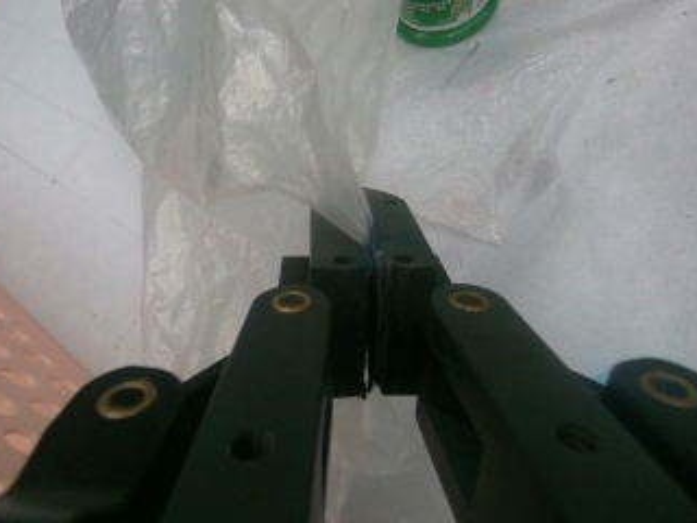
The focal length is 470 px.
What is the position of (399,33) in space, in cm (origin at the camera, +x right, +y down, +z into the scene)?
(1.9, -8.4, 17.4)

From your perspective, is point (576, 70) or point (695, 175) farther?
point (576, 70)

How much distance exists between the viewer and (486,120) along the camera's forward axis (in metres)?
0.155

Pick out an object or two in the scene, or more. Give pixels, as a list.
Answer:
- film [249, 99]

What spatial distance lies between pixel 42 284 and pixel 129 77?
0.288ft

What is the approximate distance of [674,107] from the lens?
0.461ft

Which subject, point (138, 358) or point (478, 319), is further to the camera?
point (138, 358)

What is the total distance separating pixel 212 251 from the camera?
0.162 metres

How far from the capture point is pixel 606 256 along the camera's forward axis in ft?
0.430

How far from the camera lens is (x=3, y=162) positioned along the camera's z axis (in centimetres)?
21.3

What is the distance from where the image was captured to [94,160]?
19.7cm

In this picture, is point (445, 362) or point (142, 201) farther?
point (142, 201)

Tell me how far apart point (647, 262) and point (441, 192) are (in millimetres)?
59

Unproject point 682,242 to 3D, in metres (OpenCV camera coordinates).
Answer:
(0.088, -0.005, 0.127)

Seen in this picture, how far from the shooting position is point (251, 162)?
0.140 meters

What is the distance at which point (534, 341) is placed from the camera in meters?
0.069

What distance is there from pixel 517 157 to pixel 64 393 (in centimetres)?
15.1

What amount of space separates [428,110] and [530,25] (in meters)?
0.046
